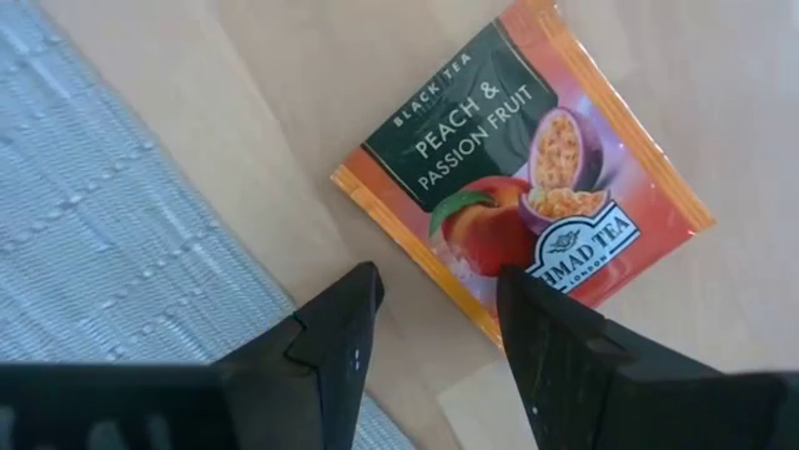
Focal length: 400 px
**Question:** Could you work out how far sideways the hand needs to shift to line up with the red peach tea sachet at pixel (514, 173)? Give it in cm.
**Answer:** right by 1.7 cm

